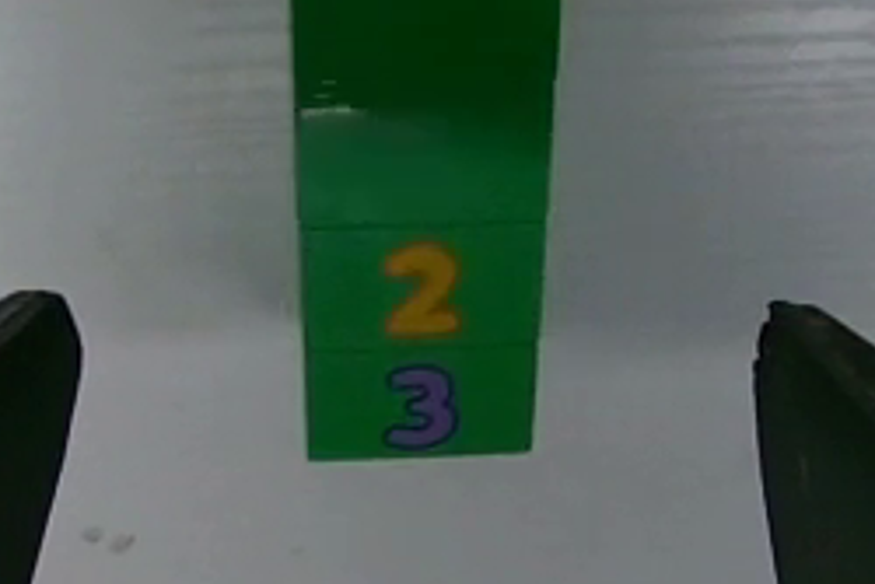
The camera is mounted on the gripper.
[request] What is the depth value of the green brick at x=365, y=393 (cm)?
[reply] 18.5
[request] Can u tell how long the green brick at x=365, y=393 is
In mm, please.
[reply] 30
